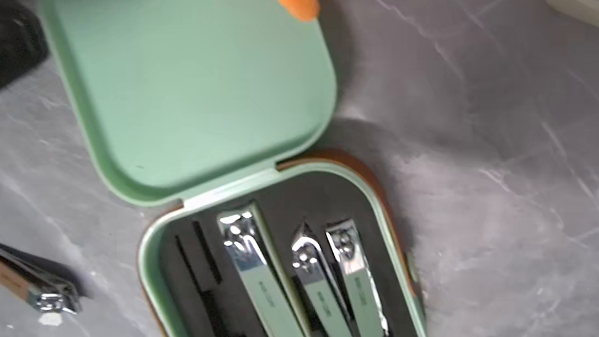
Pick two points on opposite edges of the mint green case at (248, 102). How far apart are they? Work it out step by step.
True span ≈ 11.1 cm
Edges: (93, 161), (333, 70)
Span in the image = √((333 - 93)² + (161 - 70)²) = 257 px
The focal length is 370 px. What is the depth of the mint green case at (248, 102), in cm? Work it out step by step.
Distance = focal length · true span / span in the image = 370 · 11.1 / 257 = 16.0 cm
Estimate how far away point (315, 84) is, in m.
0.15
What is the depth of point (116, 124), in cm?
16.4
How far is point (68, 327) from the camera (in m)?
0.19
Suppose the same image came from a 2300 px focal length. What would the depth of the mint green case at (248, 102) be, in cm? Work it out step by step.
Distance = focal length · true span / span in the image = 2300 · 11.1 / 257 = 99.3 cm
